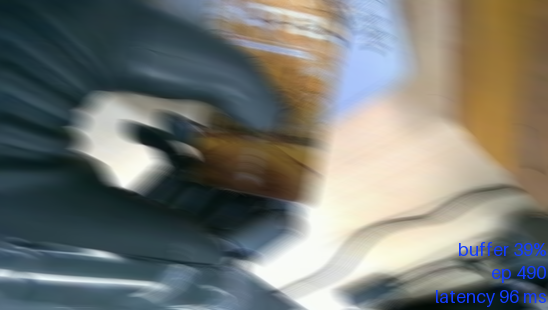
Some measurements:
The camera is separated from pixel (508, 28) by 4.6in.
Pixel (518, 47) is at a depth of 4.5in.
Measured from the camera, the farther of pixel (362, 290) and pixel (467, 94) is pixel (362, 290).
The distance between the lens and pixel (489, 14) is 5.0in.
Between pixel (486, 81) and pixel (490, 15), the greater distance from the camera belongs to pixel (486, 81).
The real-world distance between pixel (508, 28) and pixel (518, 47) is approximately 0.4in.
